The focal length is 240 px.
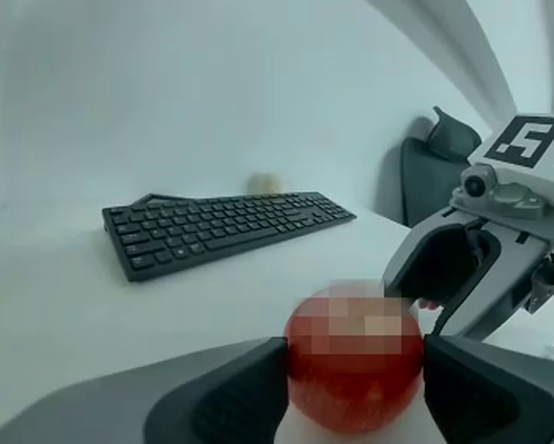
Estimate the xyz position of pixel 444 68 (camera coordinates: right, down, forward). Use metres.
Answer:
(0.621, -0.645, 0.695)

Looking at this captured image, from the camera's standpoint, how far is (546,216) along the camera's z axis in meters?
0.086

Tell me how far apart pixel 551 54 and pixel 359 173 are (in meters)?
3.129

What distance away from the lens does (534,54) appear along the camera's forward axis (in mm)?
823

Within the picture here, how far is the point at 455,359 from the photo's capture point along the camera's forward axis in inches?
2.11

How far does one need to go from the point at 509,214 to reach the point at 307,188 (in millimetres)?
529

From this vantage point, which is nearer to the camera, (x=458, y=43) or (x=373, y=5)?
(x=373, y=5)

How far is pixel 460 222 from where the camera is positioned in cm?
14.4

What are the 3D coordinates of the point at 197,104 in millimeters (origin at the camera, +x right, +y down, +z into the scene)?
(-160, -217, 446)

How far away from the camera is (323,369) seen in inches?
3.42

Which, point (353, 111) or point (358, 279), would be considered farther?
point (353, 111)

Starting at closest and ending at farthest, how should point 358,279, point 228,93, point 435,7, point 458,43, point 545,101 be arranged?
point 358,279 < point 228,93 < point 435,7 < point 458,43 < point 545,101

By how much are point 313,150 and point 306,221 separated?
0.256m

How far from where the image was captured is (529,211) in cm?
9.5

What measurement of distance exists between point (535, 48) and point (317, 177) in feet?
6.738

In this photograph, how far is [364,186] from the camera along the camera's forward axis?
0.722m

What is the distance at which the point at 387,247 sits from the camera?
0.406 meters

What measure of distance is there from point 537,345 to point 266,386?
0.331 meters

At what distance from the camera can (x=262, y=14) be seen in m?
0.418

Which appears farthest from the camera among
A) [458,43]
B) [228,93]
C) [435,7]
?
[458,43]

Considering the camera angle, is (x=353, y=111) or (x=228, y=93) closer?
(x=228, y=93)

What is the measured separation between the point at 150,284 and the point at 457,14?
1.067 meters

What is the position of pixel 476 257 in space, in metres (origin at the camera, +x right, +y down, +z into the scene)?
(0.146, 0.028, 0.135)
